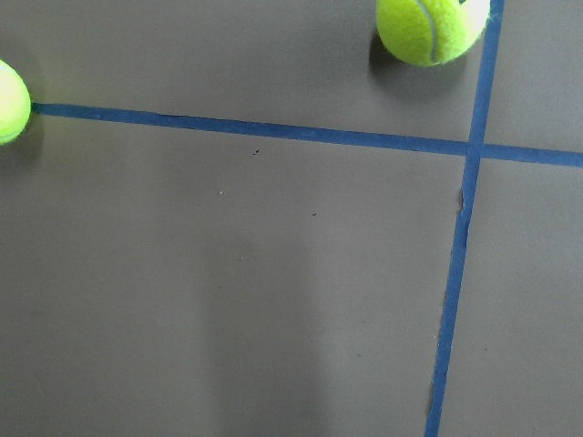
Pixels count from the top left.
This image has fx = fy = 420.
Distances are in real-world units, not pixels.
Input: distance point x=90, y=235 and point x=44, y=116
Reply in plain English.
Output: Point x=90, y=235 and point x=44, y=116 are 0.103 metres apart.
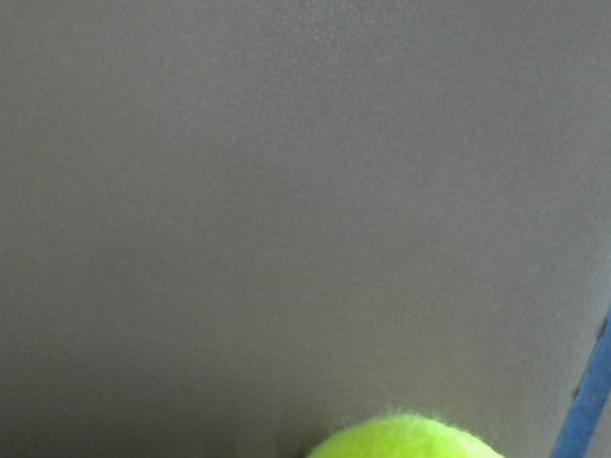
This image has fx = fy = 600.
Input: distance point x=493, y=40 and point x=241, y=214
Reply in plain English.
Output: Point x=493, y=40 and point x=241, y=214 are 0.087 metres apart.
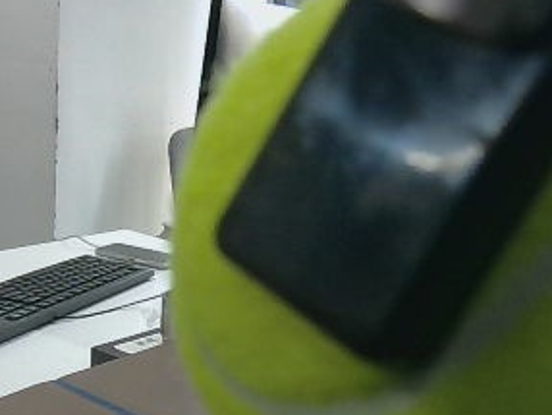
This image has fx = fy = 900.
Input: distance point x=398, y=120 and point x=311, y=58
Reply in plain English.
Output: Point x=398, y=120 and point x=311, y=58 are 0.010 metres apart.
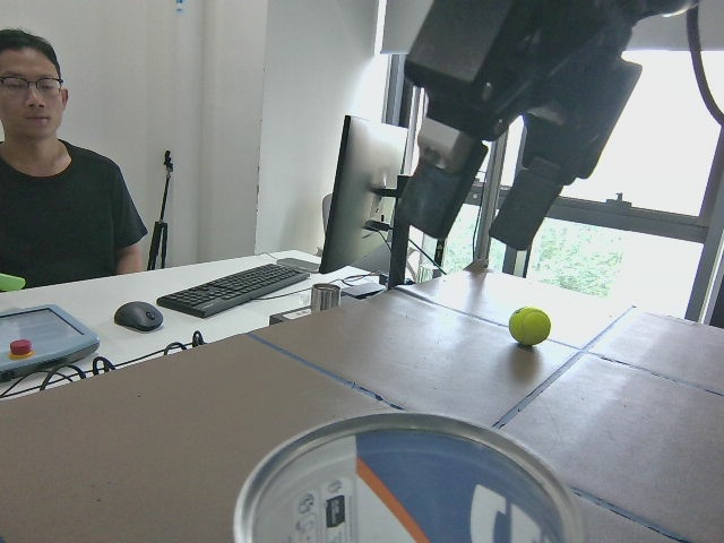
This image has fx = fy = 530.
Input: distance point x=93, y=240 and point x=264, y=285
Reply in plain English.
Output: Point x=93, y=240 and point x=264, y=285 are 0.466 metres apart.
